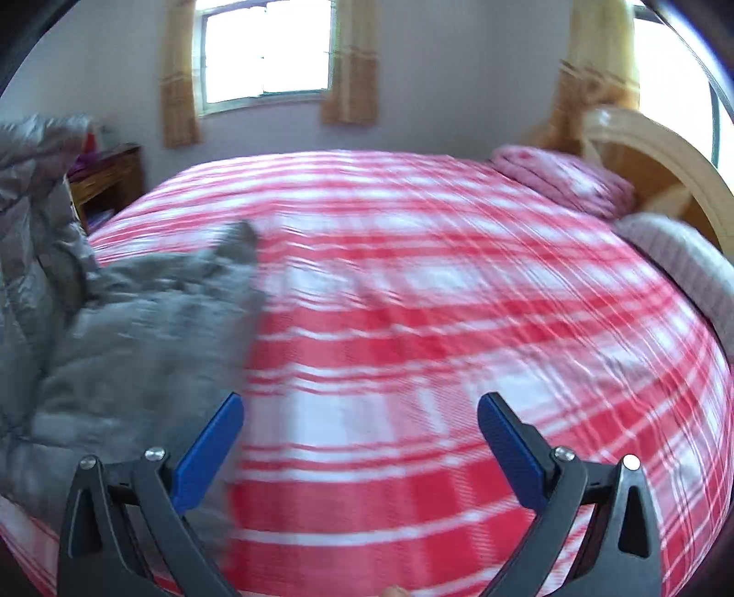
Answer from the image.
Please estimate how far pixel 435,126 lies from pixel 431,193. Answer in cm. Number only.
162.6
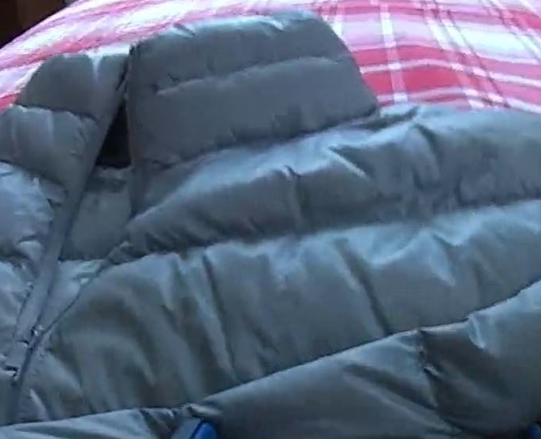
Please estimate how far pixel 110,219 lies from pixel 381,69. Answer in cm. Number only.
18.2
